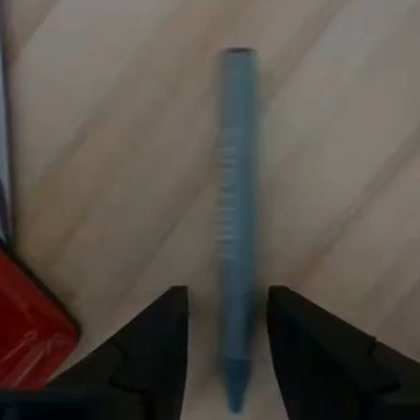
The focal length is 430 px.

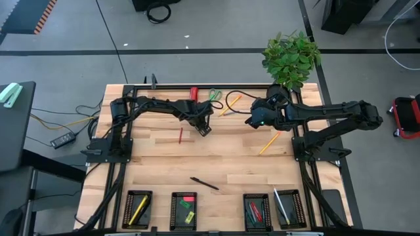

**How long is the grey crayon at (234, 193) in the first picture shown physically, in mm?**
90

